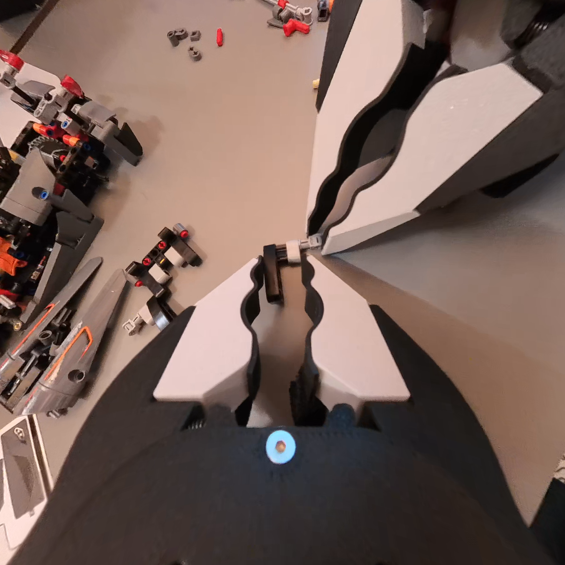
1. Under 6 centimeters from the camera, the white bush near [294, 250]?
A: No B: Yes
A
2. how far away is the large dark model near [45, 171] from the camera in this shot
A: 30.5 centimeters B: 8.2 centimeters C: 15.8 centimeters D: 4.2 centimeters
C
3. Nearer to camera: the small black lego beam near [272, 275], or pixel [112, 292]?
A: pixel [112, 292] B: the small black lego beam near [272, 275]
B
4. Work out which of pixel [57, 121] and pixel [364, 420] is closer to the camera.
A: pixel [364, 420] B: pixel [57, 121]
A
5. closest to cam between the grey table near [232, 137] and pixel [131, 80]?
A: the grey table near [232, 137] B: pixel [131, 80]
A
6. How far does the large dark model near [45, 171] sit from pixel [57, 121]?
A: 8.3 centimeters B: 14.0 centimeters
A
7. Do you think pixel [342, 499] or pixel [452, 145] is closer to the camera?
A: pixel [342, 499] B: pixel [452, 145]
A
